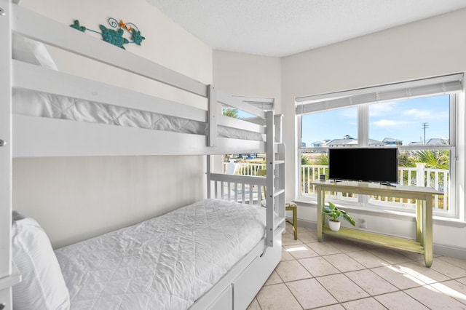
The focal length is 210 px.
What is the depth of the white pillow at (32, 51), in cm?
64.5
